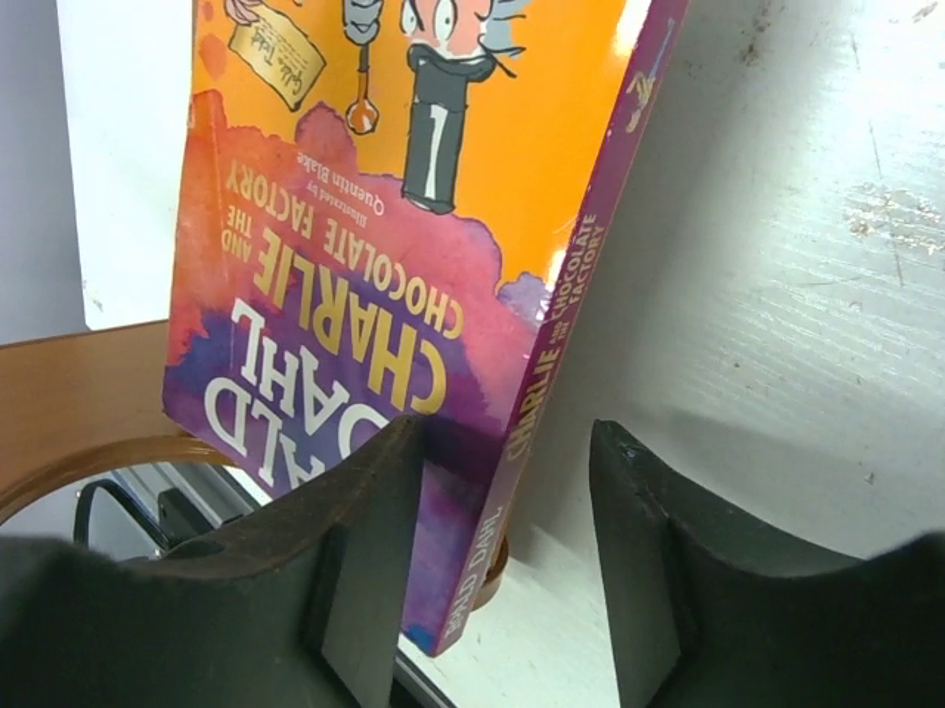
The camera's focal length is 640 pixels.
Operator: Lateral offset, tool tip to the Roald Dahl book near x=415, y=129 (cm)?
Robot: Roughly 1.9 cm to the left for the Roald Dahl book.
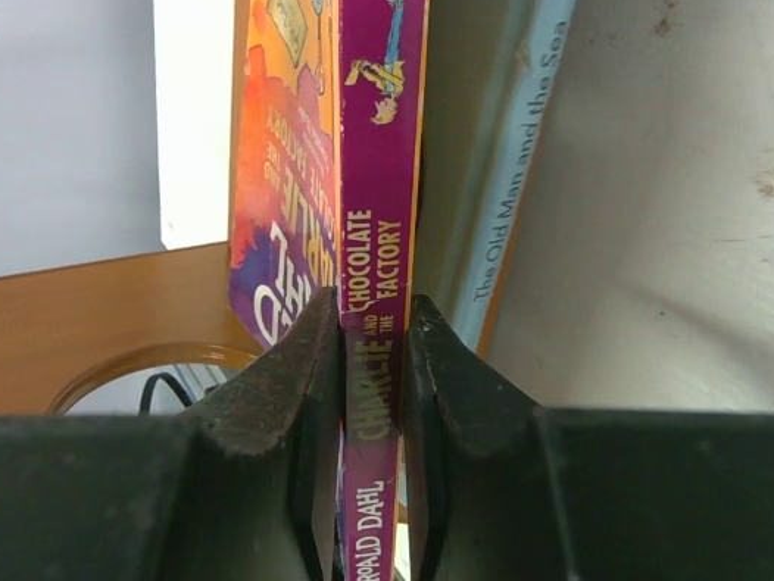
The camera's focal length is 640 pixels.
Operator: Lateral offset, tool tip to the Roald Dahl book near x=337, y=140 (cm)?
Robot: Roughly 0.5 cm to the left for the Roald Dahl book near x=337, y=140.
